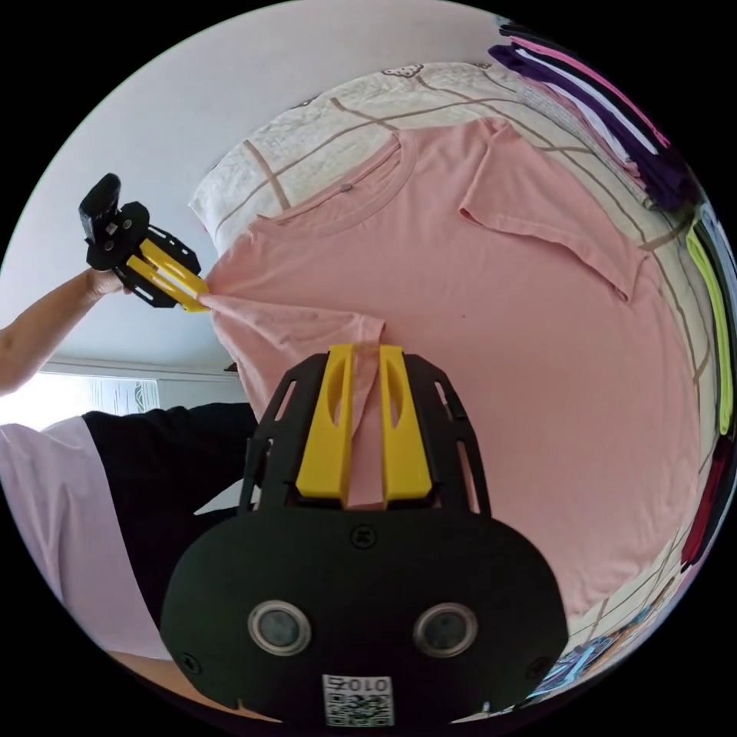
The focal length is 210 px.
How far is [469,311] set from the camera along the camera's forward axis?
14.3 cm

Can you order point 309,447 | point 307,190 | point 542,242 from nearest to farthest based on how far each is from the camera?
point 309,447 < point 542,242 < point 307,190

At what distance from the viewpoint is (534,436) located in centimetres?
12.3

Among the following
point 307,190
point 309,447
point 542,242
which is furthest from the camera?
point 307,190

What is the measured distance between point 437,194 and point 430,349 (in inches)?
5.99

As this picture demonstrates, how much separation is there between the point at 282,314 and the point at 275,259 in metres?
0.076

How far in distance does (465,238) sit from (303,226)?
168 mm

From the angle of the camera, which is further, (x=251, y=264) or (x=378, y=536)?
(x=251, y=264)

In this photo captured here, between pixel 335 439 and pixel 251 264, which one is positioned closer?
pixel 335 439

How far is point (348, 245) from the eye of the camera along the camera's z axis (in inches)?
7.02

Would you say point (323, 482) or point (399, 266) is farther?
point (399, 266)

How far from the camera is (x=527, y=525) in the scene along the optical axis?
0.384 feet

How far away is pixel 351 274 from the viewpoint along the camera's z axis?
0.174m

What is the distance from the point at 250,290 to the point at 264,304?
38 millimetres

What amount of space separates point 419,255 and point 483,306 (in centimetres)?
6.6

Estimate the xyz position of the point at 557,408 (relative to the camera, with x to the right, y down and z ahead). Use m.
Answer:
(0.135, 0.023, 0.119)

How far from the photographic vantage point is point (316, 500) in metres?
0.059

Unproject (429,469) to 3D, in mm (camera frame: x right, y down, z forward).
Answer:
(19, 31, 65)

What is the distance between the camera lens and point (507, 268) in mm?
134

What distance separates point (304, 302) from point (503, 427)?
193mm

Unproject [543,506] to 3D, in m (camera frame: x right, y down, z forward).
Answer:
(0.135, 0.101, 0.115)

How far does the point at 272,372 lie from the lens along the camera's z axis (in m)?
0.186

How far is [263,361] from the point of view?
0.620 ft
